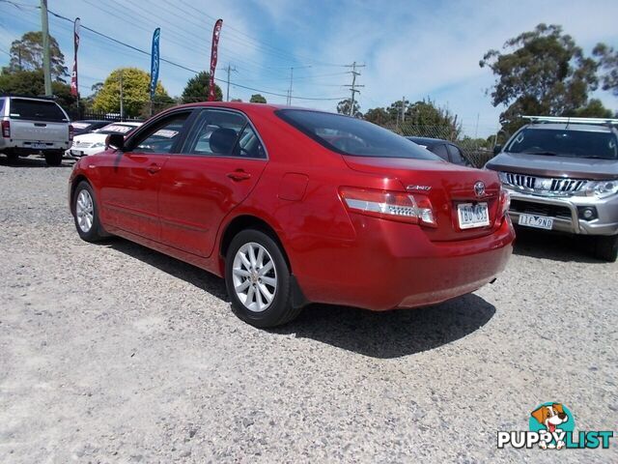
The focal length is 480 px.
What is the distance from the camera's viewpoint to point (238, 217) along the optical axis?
3.27 metres

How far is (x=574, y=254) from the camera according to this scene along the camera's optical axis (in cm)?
629

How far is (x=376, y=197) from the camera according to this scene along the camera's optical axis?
261cm

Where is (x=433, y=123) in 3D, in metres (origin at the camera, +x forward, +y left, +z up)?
(26.44, -6.90, 6.04)

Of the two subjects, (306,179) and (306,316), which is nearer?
(306,179)

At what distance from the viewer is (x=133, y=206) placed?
4285 millimetres

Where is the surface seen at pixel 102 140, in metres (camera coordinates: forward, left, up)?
(14.23, 6.17, 2.73)

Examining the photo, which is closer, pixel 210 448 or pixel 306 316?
pixel 210 448

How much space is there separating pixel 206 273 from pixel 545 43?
119ft

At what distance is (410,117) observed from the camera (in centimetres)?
3072

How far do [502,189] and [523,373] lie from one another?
1299mm

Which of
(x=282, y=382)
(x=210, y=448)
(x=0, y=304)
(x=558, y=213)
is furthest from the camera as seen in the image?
(x=558, y=213)

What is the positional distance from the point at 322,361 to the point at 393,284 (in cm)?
70

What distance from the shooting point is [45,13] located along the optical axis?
1977 centimetres

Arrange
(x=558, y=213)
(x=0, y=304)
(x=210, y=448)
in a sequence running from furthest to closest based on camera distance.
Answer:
(x=558, y=213) → (x=0, y=304) → (x=210, y=448)

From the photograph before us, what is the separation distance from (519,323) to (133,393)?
287 cm

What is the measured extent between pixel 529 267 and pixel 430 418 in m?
3.60

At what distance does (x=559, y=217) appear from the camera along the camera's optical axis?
5543 millimetres

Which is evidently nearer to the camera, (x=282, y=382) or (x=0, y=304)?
(x=282, y=382)

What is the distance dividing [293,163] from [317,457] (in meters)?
1.70

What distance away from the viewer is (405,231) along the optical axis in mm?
2611

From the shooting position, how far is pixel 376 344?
318cm

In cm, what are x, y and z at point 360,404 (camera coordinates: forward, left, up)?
(248, -27, -90)
